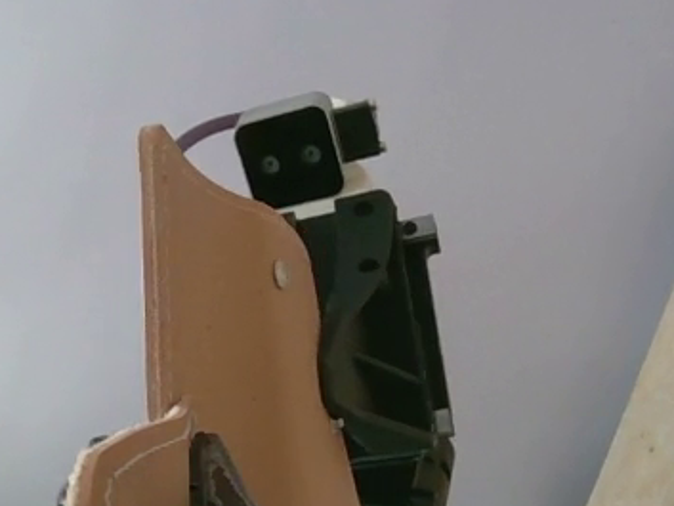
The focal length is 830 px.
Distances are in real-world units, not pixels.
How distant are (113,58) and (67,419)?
38.4cm

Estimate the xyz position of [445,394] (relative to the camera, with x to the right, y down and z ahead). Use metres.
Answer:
(0.039, 0.052, 0.310)

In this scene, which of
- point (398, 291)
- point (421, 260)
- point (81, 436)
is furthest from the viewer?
point (81, 436)

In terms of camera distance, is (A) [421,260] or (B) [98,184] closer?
(A) [421,260]

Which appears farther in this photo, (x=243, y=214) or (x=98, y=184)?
(x=98, y=184)

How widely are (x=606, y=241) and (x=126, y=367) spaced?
0.494 meters

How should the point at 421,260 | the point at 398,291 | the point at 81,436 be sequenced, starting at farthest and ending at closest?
the point at 81,436 > the point at 421,260 > the point at 398,291

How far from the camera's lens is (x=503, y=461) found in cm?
85.0

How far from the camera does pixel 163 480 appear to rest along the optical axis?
10.8 centimetres

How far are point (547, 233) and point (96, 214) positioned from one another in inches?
17.86

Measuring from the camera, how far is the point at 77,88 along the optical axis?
0.853m

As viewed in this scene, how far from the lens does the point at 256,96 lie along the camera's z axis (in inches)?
33.61

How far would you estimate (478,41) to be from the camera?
2.812 feet

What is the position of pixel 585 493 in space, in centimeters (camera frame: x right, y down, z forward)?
(24.2, 24.0, 84.9)

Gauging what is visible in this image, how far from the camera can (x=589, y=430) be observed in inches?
33.46

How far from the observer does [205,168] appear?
33.34 inches

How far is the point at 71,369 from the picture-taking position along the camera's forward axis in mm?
845

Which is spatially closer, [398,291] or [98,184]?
[398,291]

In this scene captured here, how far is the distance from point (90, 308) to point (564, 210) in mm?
486

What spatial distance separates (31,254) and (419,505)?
582mm

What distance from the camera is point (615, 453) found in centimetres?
77.9

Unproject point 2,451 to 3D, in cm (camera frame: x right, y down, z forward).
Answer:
(-36.4, 21.6, 84.3)

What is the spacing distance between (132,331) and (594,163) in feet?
1.596
